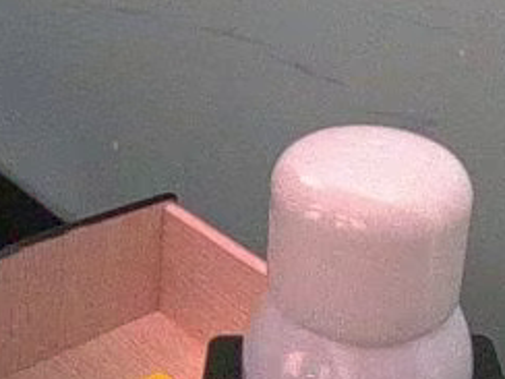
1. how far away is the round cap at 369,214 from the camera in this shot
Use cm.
12.1 centimetres.
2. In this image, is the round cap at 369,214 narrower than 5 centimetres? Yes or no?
Yes.
